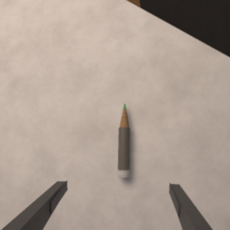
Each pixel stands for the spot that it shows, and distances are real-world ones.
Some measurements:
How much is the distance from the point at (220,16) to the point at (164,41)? 49.4 cm
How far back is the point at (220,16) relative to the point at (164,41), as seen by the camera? 32.8 cm
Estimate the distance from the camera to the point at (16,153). 30.7 cm
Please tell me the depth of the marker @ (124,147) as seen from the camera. 24.9 cm
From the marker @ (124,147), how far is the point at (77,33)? 21.1 cm
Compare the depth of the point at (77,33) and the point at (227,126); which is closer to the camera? the point at (227,126)
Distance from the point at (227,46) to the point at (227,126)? 62.8 cm
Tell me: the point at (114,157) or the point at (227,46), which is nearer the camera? the point at (114,157)
